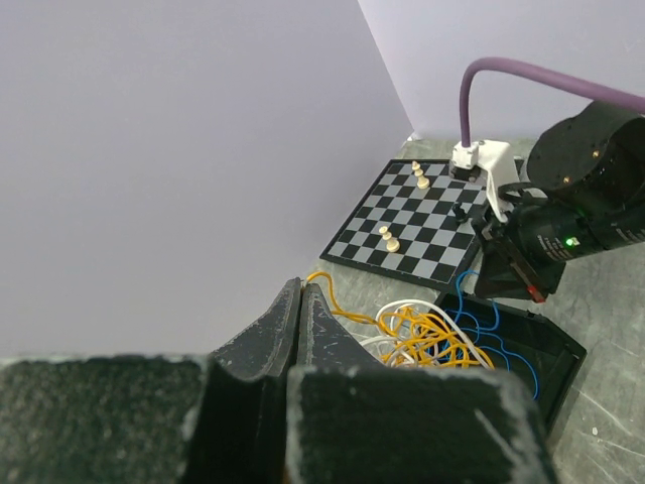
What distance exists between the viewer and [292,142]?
2.592 ft

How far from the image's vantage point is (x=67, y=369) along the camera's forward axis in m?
0.034

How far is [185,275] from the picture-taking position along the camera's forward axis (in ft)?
2.278

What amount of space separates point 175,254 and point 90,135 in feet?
0.734

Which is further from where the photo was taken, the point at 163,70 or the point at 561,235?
the point at 163,70

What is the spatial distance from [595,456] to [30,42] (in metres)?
0.828

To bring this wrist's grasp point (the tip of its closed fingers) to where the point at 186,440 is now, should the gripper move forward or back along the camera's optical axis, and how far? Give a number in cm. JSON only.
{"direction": "back", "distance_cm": 11.7}

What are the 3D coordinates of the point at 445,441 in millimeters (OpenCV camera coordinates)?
(10, 15, 30)

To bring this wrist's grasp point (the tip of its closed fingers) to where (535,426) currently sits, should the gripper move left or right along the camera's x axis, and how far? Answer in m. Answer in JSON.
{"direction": "right", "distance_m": 0.023}

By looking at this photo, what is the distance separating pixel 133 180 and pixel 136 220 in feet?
0.203

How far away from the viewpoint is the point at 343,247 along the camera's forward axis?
2.744 feet

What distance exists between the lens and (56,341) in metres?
0.581

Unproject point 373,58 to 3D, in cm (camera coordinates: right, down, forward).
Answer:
(11.9, -42.1, 89.1)

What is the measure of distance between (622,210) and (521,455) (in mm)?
319

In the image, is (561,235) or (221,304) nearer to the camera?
(561,235)

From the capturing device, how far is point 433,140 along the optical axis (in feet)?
3.168

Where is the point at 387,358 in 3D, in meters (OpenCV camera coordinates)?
(0.104, 0.179, 0.619)

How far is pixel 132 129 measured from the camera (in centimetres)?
59.6

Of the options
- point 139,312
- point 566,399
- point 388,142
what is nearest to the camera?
point 566,399

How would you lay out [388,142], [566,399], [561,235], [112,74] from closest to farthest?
1. [561,235]
2. [566,399]
3. [112,74]
4. [388,142]

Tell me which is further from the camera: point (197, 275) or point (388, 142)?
point (388, 142)

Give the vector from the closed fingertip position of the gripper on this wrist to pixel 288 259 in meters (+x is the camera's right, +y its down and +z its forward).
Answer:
(-0.062, 0.014, 0.686)

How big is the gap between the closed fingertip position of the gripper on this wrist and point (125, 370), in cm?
11.6

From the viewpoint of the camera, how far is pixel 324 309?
114 millimetres

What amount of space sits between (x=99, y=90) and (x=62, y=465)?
650mm

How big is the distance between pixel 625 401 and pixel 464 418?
55.1 centimetres

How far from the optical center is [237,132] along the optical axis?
709mm
